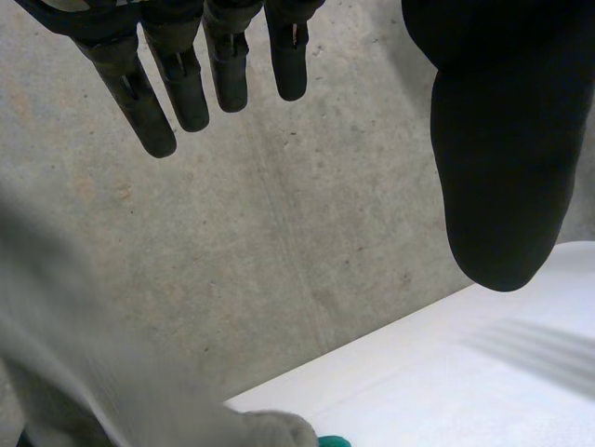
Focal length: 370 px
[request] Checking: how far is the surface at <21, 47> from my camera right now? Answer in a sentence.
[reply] In camera coordinates, the surface at <21, 47> has a depth of 584 mm.
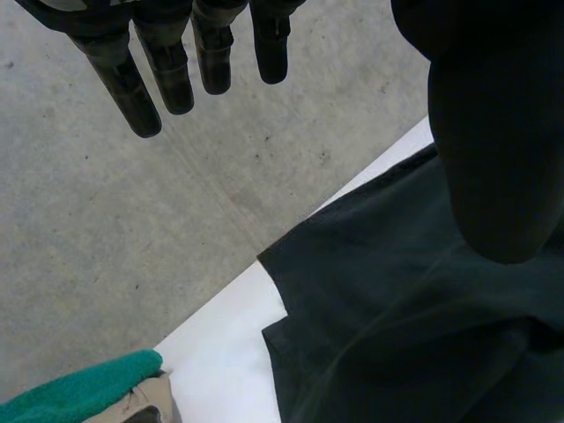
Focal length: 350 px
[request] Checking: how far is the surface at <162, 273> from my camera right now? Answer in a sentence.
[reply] In camera coordinates, the surface at <162, 273> has a depth of 599 mm.
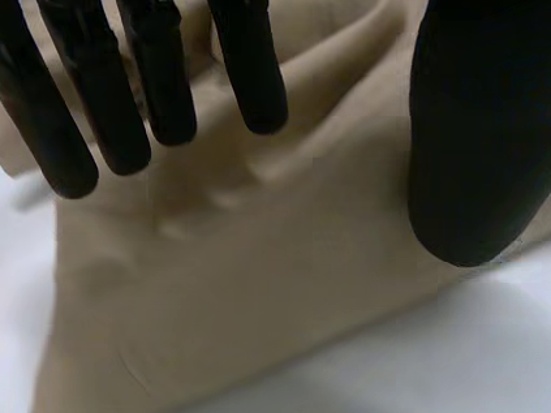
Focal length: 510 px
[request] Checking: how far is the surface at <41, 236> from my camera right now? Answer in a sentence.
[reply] In camera coordinates, the surface at <41, 236> has a depth of 238 mm.
